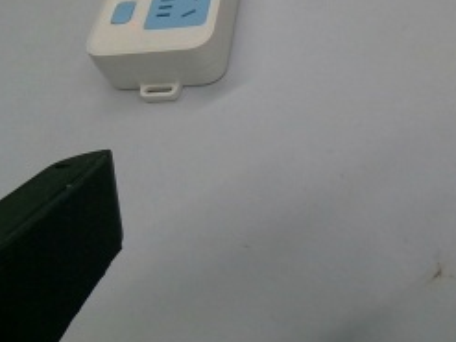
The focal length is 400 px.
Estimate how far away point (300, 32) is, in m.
0.232
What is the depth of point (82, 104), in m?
0.229
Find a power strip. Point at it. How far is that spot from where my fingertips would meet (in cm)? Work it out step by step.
Where the fingertips would meet: pixel (320, 166), depth ≈ 11.2 cm
Power strip: pixel (161, 39), depth ≈ 20.2 cm
Ahead = object depth − fingertip depth = 20.2 − 11.2 = 9.0 cm
Right of the fingertips ≈ -7.2 cm
Down from the fingertips ≈ -6.2 cm
Total distance = √(ahead² + right² + down²) = √(9.0² + (-7.2)² + (-6.2)²) = 13.1 cm
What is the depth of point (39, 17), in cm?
27.7
